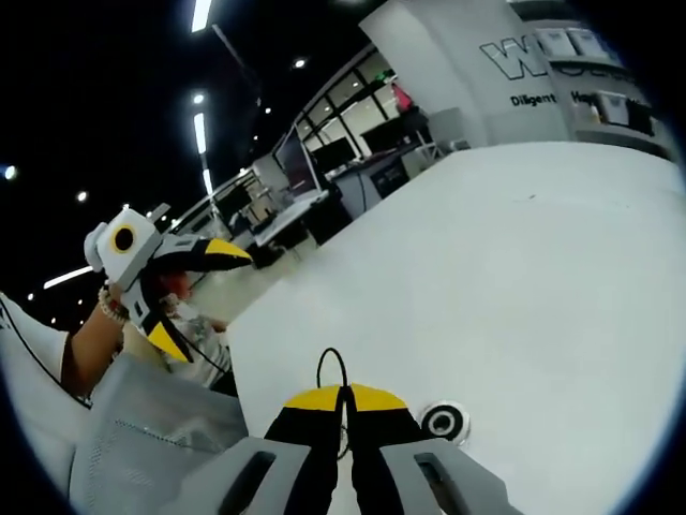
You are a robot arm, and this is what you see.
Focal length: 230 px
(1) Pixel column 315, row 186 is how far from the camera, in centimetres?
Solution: 64.0 centimetres
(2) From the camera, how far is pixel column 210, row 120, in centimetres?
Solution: 234.3 centimetres
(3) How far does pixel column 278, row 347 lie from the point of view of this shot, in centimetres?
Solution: 33.7 centimetres
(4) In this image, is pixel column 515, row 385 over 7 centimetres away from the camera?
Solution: Yep
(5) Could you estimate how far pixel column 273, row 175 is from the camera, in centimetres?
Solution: 483.5 centimetres
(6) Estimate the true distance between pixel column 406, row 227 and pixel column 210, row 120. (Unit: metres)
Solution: 3.580 metres
